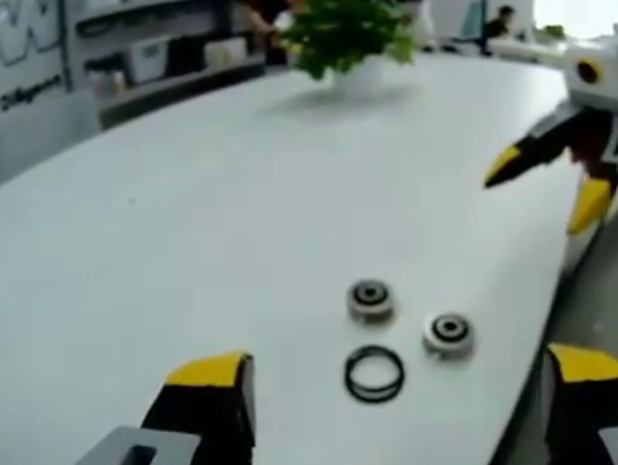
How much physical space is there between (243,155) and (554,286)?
1.800ft

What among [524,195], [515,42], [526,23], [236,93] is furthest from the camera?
[526,23]

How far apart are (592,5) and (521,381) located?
16.249 ft

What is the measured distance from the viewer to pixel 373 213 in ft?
1.429

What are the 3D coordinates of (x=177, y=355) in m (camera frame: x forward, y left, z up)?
(0.291, 0.124, -0.111)

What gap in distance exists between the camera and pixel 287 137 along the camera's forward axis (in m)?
0.696

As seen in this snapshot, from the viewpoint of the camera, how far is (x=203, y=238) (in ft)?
1.430

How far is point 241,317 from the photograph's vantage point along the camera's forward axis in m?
0.321

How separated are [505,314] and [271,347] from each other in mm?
208

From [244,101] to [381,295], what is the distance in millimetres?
893

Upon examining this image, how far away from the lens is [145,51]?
1944 mm

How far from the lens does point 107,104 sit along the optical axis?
1781 mm

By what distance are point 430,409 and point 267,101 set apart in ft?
3.052

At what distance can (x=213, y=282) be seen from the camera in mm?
366

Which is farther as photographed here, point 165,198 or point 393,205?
point 165,198

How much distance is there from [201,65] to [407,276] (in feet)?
7.925

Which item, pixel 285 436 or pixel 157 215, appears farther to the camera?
pixel 157 215

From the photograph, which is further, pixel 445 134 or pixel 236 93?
pixel 236 93

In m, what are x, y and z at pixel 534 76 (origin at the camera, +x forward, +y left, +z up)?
(1.127, -0.913, 0.644)

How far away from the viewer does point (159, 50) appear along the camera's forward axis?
1.995 meters

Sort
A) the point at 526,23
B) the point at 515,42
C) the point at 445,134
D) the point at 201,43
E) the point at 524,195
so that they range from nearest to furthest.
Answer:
the point at 524,195 < the point at 445,134 < the point at 201,43 < the point at 515,42 < the point at 526,23

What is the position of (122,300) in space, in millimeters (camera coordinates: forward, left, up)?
(353, 214, -80)

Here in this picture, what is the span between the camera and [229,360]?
10.3cm
